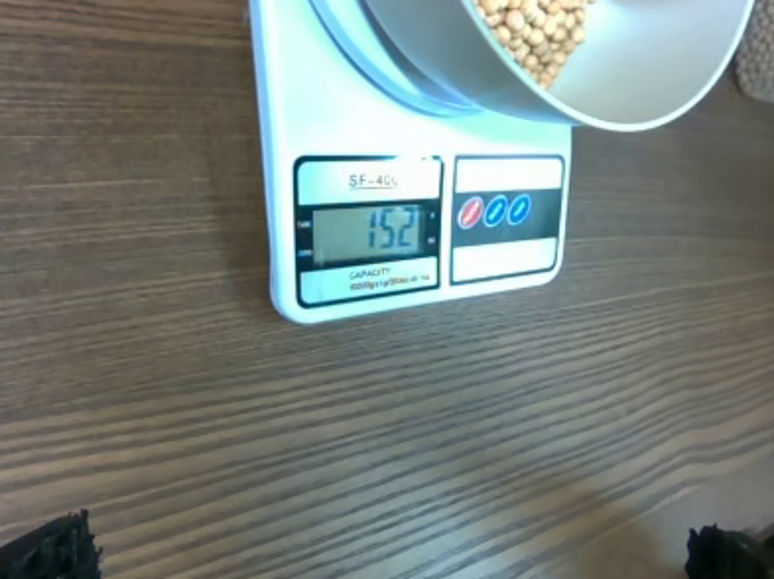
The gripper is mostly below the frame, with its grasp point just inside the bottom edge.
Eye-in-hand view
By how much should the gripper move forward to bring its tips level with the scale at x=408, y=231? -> 17.8 cm
